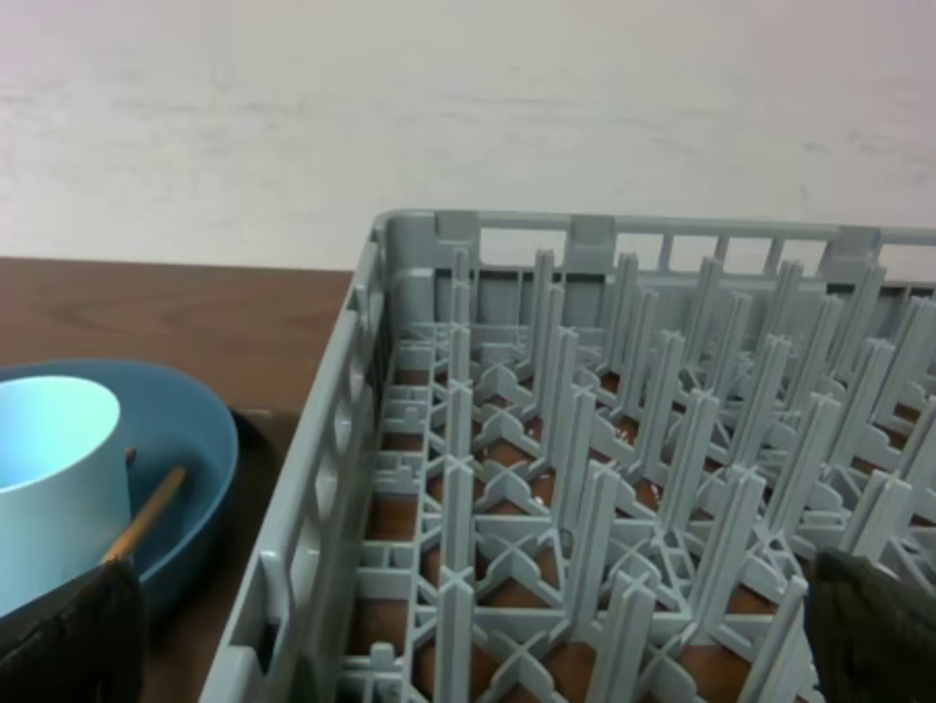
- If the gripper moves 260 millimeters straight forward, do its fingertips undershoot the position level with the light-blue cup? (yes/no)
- No
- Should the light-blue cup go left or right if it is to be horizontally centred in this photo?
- Right
